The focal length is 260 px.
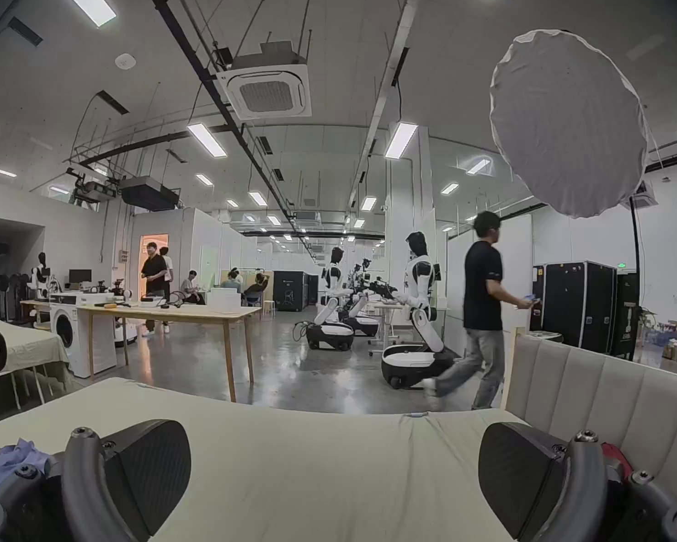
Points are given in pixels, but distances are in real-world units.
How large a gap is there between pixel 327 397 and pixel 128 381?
161.6 centimetres

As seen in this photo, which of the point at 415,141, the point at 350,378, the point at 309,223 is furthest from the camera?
the point at 309,223

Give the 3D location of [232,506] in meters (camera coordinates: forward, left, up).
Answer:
(0.393, 0.247, -0.533)

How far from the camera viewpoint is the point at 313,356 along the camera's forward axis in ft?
11.208

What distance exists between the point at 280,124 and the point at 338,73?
233.2 cm

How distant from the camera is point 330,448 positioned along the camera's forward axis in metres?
0.694

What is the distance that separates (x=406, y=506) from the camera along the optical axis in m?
0.426

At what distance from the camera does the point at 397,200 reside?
6.029 m

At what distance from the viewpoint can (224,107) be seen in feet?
10.599

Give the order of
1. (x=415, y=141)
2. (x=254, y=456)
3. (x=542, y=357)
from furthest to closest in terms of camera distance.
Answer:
(x=415, y=141)
(x=542, y=357)
(x=254, y=456)

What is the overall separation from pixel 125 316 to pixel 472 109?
6.751m

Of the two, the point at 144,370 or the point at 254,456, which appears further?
the point at 144,370

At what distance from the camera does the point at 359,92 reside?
4.639 m

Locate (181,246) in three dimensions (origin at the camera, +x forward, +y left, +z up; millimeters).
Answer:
(6237, 4251, 757)

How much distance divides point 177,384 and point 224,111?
149.33 inches

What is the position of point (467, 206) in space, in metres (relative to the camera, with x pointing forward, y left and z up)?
(8.685, -4.721, 2.485)

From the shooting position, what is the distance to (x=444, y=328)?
12.486ft

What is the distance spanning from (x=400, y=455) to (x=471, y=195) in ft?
31.116

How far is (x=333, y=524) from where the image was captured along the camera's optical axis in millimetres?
375

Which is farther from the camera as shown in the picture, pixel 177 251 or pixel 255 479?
pixel 177 251

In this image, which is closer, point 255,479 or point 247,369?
point 255,479

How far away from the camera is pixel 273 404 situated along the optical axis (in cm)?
190.0

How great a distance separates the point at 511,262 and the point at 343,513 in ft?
9.151
